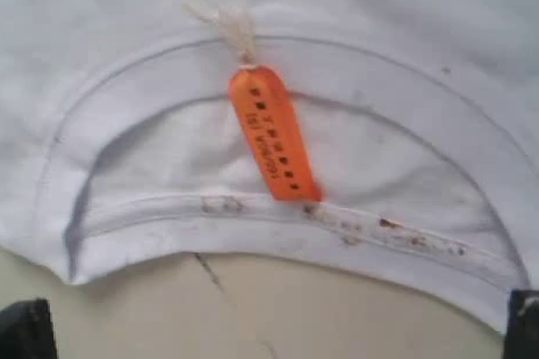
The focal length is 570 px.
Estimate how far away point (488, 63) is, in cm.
16.9
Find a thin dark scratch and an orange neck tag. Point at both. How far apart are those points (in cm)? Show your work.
Thin dark scratch: pixel (267, 346), depth ~ 23.9 cm
Orange neck tag: pixel (265, 110), depth ~ 18.4 cm
Gap in the image plane ~ 9.2 cm
Depth gap = 23.9 - 18.4 = 5.5 cm
Straight-line distance = sqrt(gap in the image plane**2 + depth gap**2) = sqrt(9.2**2 + 5.5**2) = 10.7 cm
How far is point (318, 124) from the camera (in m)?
0.192
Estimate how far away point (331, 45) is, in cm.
17.9
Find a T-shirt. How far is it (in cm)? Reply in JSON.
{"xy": [461, 70], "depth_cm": 17.1}
